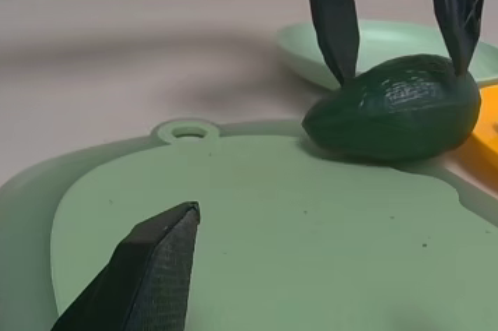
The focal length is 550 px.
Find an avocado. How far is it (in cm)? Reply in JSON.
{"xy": [407, 111], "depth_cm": 27.0}
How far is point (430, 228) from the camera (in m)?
0.23
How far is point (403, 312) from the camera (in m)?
0.19
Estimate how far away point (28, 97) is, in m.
0.33
